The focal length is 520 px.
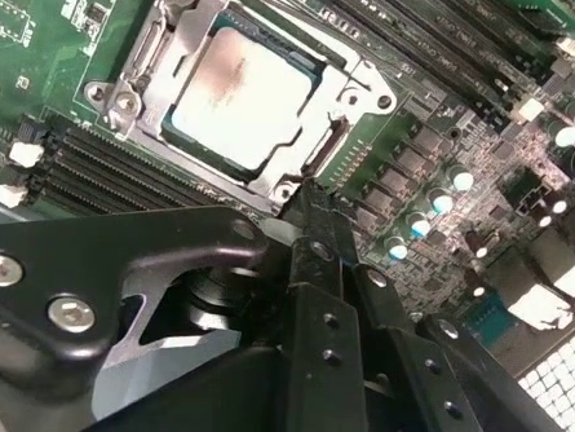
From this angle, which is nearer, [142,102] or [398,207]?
[142,102]

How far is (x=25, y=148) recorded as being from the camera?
18.9 cm

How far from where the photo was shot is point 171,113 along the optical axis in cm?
19.7

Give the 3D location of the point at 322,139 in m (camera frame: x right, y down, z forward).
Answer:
(0.013, -0.029, 0.200)

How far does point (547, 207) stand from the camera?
0.212 meters

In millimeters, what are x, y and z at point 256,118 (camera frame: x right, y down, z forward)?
(-12, -36, 194)

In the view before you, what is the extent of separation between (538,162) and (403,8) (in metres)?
0.086

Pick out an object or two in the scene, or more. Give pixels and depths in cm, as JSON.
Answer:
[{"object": "cpu cover", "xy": [350, 82], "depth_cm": 18.9}]

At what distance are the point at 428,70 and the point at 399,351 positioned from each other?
127mm

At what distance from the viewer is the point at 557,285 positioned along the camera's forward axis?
20.9cm

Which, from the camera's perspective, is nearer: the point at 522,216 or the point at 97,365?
the point at 97,365

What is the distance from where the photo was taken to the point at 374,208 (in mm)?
218

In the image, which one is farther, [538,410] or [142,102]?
[142,102]

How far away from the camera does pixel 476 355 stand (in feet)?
0.357

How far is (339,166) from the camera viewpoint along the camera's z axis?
212 millimetres

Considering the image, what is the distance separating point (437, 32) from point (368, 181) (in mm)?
62

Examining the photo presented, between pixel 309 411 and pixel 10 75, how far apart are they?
18.2cm

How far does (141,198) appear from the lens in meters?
0.216
